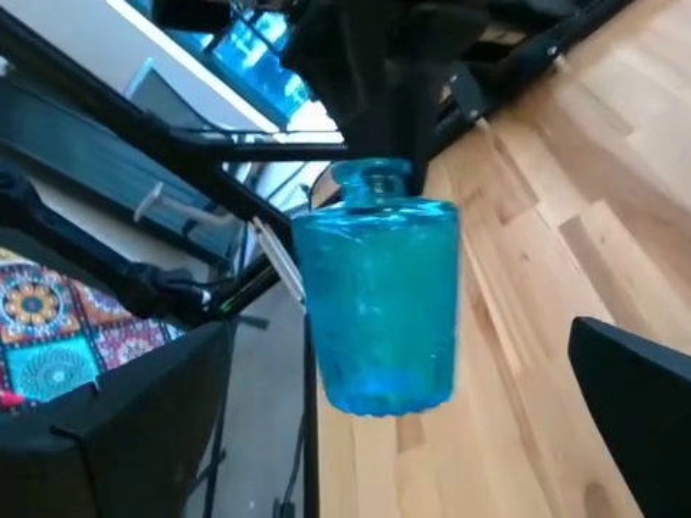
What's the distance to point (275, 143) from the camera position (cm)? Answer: 60.0 centimeters.
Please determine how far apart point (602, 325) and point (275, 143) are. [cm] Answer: 54.7 centimeters.
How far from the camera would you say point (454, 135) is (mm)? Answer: 603 millimeters.
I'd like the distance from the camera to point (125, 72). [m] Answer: 3.142 meters.
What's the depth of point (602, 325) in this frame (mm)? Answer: 97 millimeters.
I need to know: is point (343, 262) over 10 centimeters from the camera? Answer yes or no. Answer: Yes.
